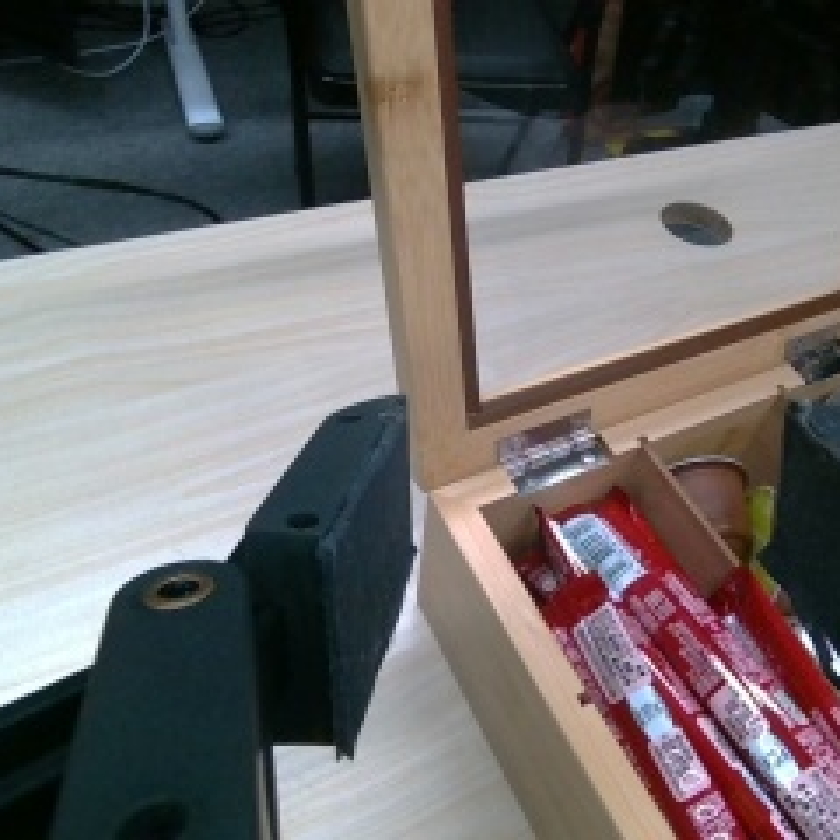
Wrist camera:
Width-wise, the small metal hinge seen at column 554, row 449 comes in at nineteen millimetres.
The distance from the camera to the small metal hinge seen at column 554, row 449 is two hundred sixty-four millimetres.
The estimated depth of the lid seen at column 540, row 281 from the camera is two hundred forty-four millimetres.
